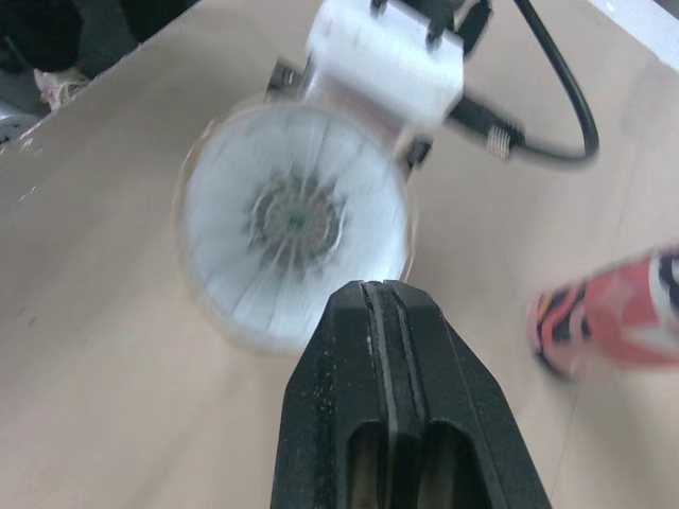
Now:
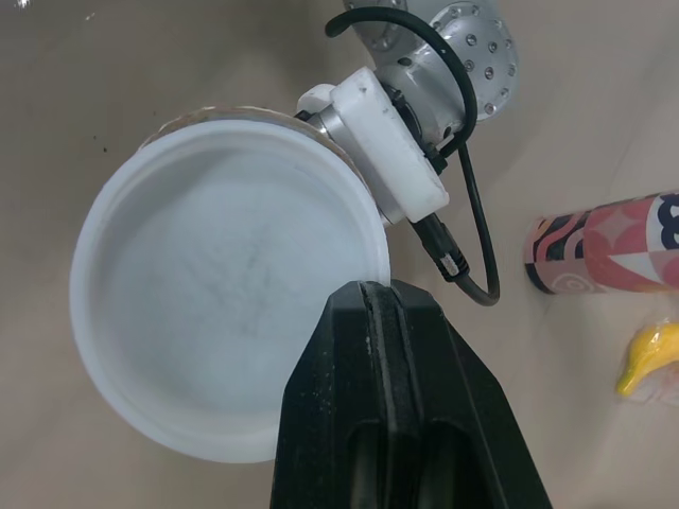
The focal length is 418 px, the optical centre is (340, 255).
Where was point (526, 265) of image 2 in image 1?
[536, 355]
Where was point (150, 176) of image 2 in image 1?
moved
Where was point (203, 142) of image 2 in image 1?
moved
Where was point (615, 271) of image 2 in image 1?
[634, 349]
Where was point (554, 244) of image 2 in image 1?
[558, 323]
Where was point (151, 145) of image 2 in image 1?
moved
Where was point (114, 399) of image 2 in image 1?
moved
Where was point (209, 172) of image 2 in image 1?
moved
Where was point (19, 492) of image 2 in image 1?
out of view
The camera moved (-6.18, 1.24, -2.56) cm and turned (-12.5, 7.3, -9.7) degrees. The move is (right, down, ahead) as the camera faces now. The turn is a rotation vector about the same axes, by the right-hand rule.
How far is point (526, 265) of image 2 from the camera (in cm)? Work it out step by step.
Same point in image 1: (536, 355)
Lens distortion: small
Corrected for the turn = (536, 355) rotated by (12.5, -7.3, 9.7) degrees = (459, 284)
Disparity in x = 459 − 526 = -67 px
Pixels from centre = 459 − 340 = 119 px
Depth = (focal length × move right − pixels from centre × move ahead) / disparity = (418 × (-6.18) − 119 × (-2.56)) / (-67) = (-2583.24 − (-304.64)) / (-67) = -2278.6 / (-67) = 34.0 cm
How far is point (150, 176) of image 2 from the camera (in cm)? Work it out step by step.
Same point in image 1: it moved, so can't triangulate
Estimated depth ≈ 8.9 cm
